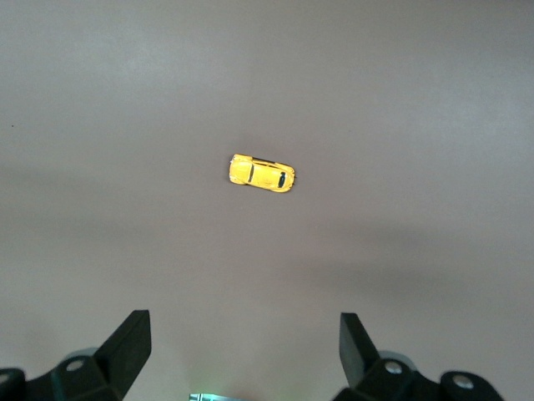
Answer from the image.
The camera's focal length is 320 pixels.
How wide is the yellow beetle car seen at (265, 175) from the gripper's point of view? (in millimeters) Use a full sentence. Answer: Width-wise, the yellow beetle car seen at (265, 175) comes in at 43 mm.
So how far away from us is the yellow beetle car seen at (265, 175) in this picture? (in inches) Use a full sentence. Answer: The distance between the lens and the yellow beetle car seen at (265, 175) is 20.1 in.
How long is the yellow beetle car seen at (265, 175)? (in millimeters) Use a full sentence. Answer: Based on the photo, the length of the yellow beetle car seen at (265, 175) is estimated at 106 mm.
